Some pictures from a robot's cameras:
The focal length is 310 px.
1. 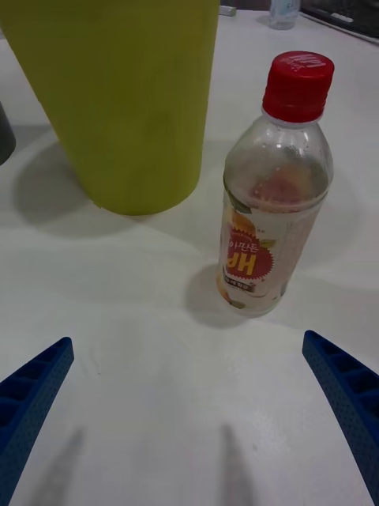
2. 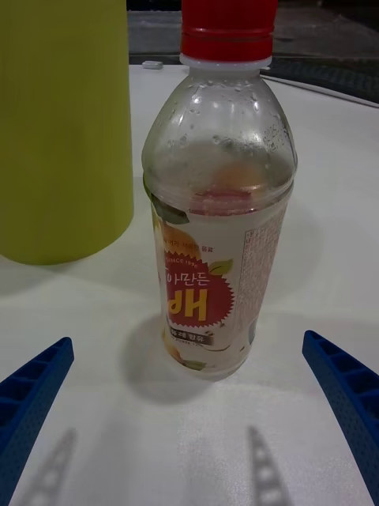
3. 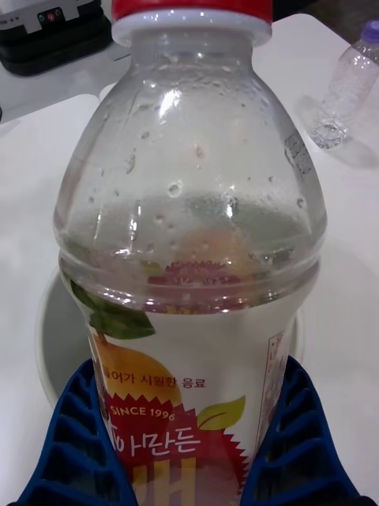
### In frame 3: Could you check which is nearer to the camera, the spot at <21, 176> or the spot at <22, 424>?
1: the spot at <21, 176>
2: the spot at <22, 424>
2

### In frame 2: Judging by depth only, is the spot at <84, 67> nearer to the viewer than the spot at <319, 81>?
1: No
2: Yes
2

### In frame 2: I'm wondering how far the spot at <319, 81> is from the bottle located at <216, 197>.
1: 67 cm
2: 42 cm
1

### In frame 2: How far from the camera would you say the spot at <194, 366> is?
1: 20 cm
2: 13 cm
1

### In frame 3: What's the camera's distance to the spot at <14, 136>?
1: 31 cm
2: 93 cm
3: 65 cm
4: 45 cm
3

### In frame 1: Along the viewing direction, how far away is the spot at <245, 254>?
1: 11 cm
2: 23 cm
2

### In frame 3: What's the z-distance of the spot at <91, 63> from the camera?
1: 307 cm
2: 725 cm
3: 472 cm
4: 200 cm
4

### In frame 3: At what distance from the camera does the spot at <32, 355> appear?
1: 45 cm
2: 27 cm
1

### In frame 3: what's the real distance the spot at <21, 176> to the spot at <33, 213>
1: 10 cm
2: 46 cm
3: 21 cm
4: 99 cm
1

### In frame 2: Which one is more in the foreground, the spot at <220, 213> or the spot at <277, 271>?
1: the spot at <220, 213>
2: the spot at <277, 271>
1

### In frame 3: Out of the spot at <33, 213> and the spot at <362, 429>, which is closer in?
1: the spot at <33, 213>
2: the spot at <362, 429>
2

